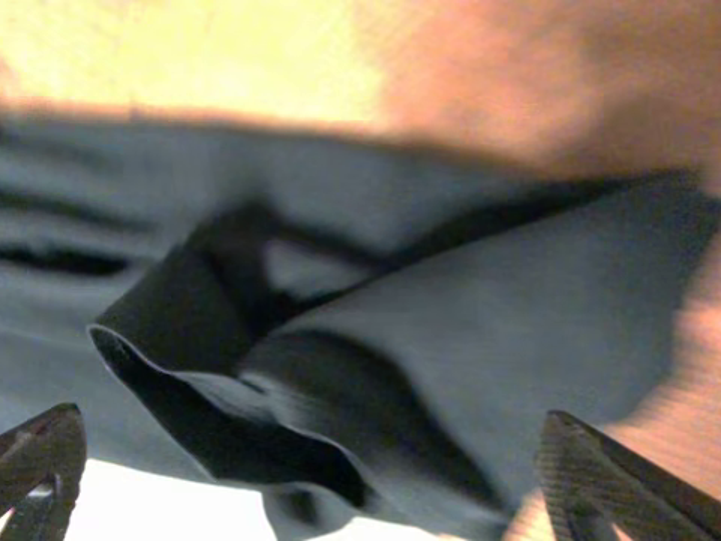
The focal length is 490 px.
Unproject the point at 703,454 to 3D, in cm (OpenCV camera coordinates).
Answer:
(14.1, 7.6, 21.6)

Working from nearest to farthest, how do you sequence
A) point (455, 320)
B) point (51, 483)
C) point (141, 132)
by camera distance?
point (51, 483), point (455, 320), point (141, 132)

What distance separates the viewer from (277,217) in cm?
21.3

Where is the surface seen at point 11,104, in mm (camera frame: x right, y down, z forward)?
(-167, -80, 215)

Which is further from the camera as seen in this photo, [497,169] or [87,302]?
[87,302]

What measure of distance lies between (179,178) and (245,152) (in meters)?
0.034

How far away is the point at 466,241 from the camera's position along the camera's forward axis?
206 millimetres

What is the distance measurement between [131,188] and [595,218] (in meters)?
0.195

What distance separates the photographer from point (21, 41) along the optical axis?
0.684 ft

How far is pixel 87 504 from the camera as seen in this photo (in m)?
0.258

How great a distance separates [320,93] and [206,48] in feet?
0.176

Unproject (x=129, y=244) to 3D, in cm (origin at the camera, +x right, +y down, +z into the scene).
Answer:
(-11.0, -1.3, 22.3)

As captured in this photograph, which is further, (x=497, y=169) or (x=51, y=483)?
(x=497, y=169)

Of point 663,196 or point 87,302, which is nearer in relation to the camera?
point 663,196

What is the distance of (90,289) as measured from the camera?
0.222 metres

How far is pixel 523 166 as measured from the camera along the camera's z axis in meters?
0.199

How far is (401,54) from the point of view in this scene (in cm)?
19.5

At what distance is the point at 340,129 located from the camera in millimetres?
203

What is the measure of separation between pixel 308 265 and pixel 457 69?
0.098 metres

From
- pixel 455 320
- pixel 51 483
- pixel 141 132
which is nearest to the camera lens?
pixel 51 483

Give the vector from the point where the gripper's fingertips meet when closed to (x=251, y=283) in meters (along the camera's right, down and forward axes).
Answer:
(-0.039, -0.029, 0.119)

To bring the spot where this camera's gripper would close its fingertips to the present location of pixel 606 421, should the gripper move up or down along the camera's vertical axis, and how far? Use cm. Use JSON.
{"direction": "down", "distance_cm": 2.6}

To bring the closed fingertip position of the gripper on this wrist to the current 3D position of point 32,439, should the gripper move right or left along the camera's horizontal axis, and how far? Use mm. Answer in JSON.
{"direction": "left", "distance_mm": 43}

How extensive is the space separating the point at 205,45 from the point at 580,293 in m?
0.180

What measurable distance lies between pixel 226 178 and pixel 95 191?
0.067 metres

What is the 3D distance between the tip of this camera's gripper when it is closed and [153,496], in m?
0.206

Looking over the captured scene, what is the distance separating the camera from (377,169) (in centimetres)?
20.5
